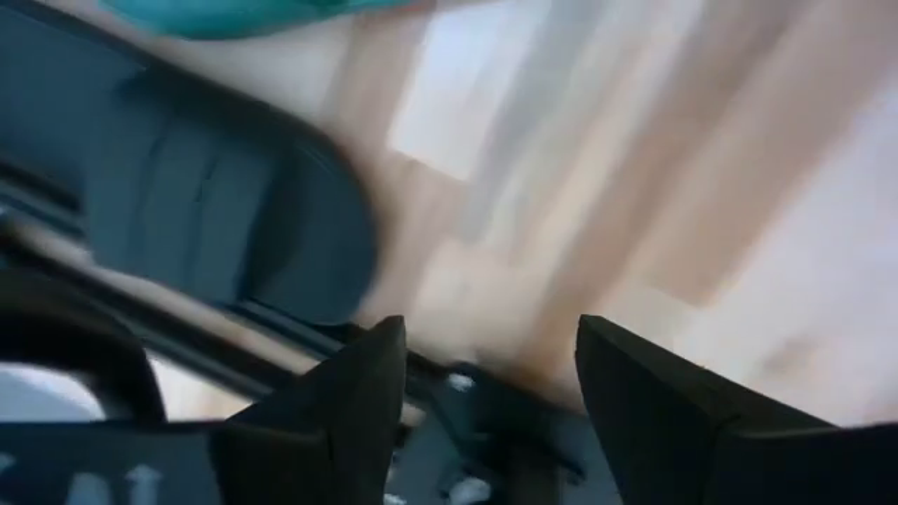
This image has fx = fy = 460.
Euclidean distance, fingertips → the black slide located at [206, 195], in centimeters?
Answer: 15 cm
